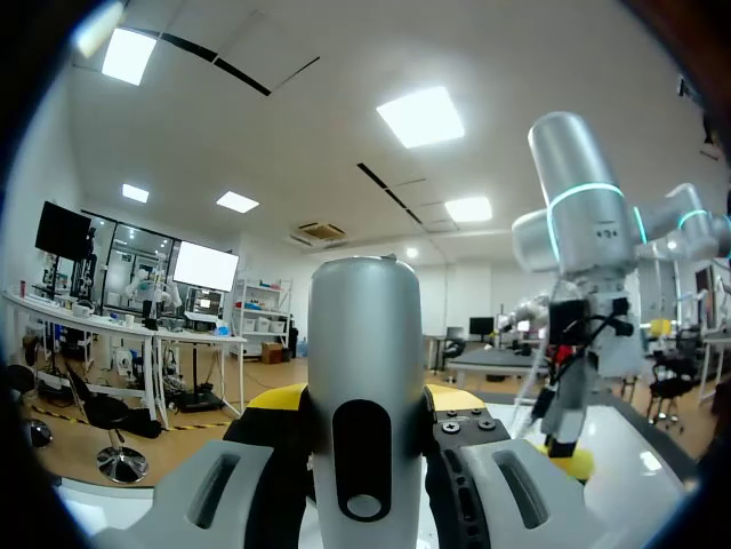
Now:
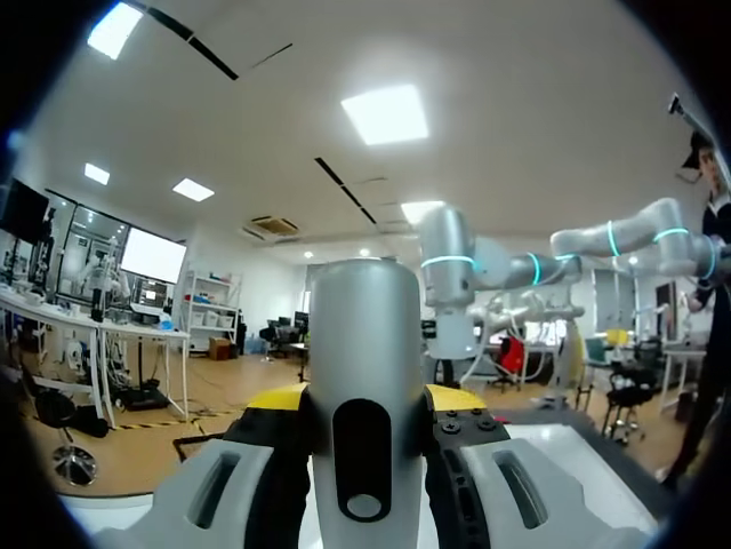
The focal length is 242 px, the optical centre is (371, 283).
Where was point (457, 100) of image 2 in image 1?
[486, 97]
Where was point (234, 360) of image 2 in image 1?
[287, 363]
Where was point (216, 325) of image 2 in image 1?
[268, 330]
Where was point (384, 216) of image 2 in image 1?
[429, 216]
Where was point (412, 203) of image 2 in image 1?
[455, 201]
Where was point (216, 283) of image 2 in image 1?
[266, 290]
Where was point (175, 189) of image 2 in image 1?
[218, 202]
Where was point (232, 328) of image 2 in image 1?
[284, 333]
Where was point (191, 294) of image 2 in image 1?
[242, 301]
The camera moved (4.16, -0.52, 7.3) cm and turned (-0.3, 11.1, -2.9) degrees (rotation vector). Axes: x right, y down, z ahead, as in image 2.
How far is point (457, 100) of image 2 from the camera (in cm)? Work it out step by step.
Match in image 1: (486, 97)
Lens distortion: too large to triangulate
Depth by eye ≈ 139.0 cm
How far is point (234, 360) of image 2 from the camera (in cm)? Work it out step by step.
Match in image 1: (287, 363)
Lens distortion: too large to triangulate
Depth by eye ≈ 377.5 cm
